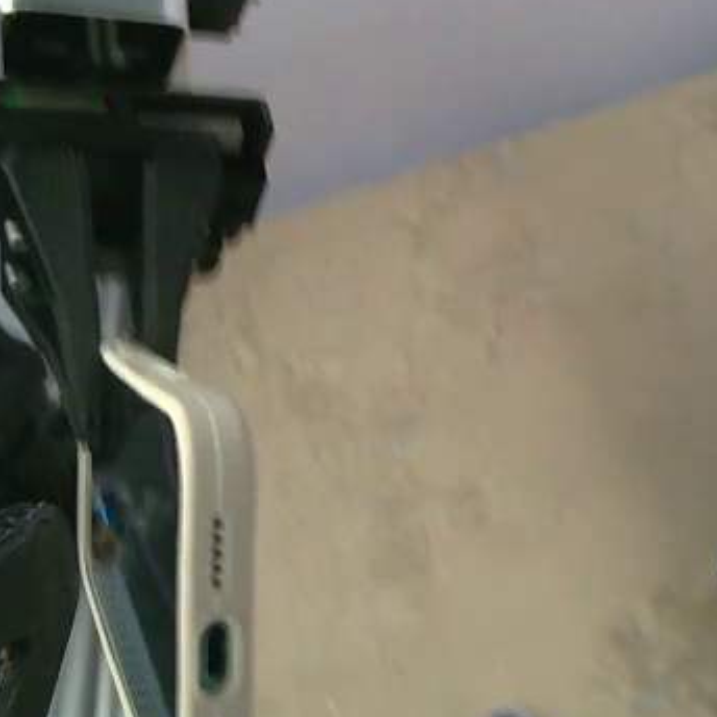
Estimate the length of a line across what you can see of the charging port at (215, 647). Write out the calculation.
Real size ≈ 1.1 cm
Opposite edges: (215, 622), (215, 693)
Size in the image = 693 − 622 = 71 px
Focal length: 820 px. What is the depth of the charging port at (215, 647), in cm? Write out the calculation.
Depth = focal length × real size ÷ size in the image = 820 × 1.1 ÷ 71 = 12.7 cm
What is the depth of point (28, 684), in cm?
8.5
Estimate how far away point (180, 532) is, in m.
0.127
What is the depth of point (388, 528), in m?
0.518
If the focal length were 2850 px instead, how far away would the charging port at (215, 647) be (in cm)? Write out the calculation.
Depth = focal length × real size ÷ size in the image = 2850 × 1.1 ÷ 71 = 44.2 cm
